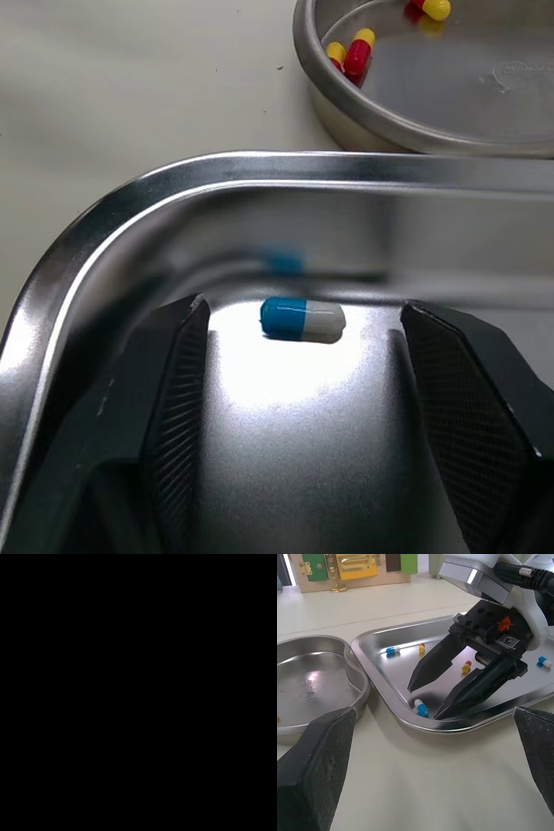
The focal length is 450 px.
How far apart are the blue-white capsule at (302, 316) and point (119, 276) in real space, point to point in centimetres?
4 centimetres
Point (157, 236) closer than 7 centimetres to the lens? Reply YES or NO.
NO
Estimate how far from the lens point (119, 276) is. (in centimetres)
10 centimetres
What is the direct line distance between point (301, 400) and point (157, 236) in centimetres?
5 centimetres
